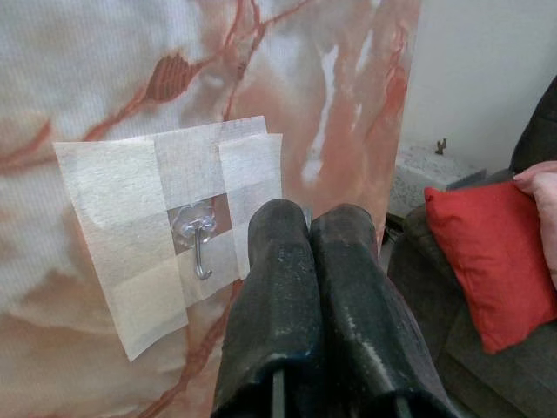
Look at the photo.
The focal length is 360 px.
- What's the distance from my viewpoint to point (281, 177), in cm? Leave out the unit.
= 19.3
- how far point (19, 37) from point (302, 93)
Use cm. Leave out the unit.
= 11.7
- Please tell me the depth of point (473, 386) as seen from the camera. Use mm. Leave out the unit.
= 942
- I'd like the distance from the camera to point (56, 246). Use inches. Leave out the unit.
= 5.1
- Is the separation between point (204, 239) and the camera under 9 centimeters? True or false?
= False.
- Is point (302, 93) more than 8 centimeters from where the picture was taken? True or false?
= True.
